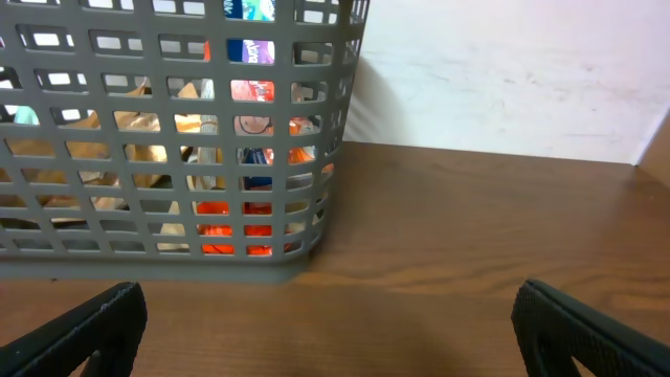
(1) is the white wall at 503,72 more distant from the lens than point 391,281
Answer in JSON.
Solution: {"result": true}
